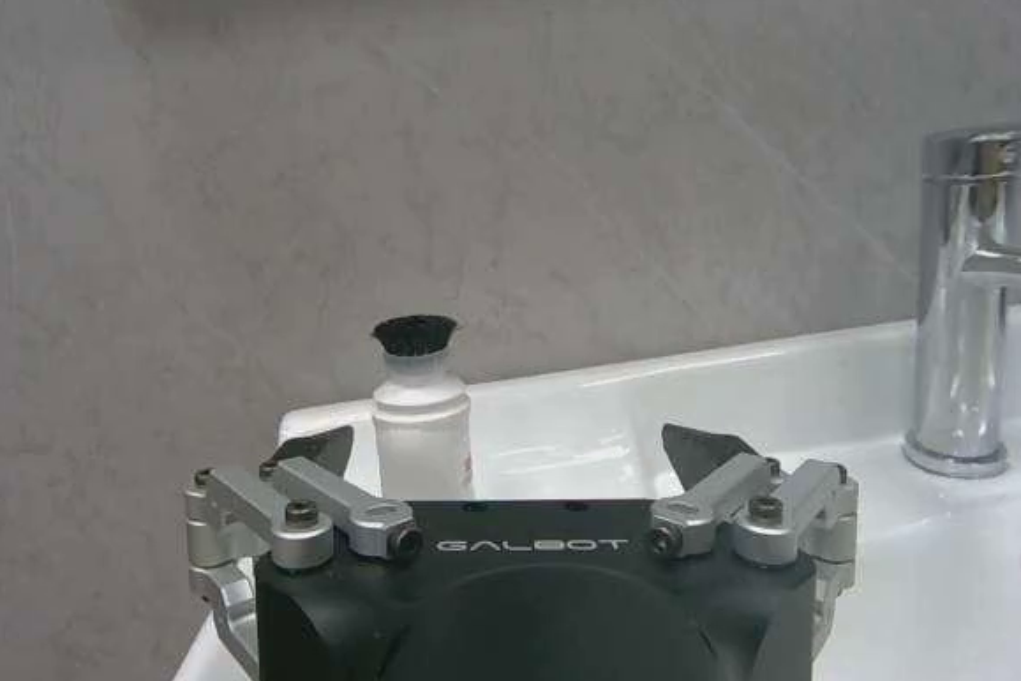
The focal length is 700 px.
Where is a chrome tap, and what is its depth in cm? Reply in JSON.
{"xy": [970, 184], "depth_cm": 34.6}
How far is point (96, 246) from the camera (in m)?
0.41
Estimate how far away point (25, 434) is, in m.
0.43
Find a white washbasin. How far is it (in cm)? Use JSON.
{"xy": [935, 620], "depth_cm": 33.3}
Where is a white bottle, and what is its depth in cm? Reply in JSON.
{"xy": [422, 408], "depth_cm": 25.6}
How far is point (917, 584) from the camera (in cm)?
33.5
